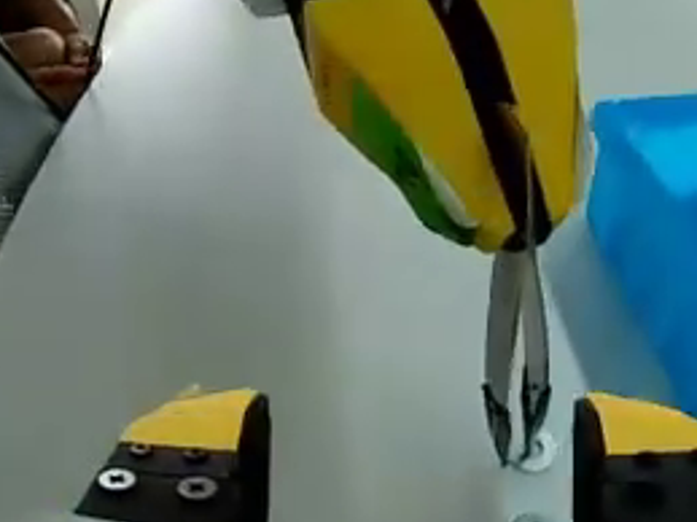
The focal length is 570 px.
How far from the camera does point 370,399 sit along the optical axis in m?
0.18

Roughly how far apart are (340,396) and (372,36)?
4.93 inches

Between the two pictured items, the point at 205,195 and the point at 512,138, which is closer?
the point at 512,138

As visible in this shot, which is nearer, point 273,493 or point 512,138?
point 512,138

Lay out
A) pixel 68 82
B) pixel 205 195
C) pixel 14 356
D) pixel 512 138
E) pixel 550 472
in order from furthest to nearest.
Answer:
pixel 68 82, pixel 205 195, pixel 14 356, pixel 550 472, pixel 512 138

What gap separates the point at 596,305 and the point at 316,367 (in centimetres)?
10.3

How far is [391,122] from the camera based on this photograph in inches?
3.31

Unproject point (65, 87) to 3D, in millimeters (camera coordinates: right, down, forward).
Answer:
(-403, -220, 702)

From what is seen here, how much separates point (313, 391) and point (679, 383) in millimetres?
119

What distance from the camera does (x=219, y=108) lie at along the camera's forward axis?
31.1 centimetres

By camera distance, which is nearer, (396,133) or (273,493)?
(396,133)

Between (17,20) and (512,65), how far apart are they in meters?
0.98

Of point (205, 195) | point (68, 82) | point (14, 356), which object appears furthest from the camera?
point (68, 82)

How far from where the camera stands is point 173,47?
377mm

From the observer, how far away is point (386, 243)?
0.750 ft

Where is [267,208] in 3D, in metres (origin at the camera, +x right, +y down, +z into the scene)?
(-0.036, -0.022, 0.248)

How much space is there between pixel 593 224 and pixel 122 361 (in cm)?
19.0

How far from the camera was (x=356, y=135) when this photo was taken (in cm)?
9.7

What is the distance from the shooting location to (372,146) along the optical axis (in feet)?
0.31

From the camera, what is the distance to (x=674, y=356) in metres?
0.16

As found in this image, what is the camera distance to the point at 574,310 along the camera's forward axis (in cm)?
19.6

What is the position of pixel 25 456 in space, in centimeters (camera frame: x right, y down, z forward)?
(-11.1, 7.2, 16.6)

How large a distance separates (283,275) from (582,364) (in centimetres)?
11.4
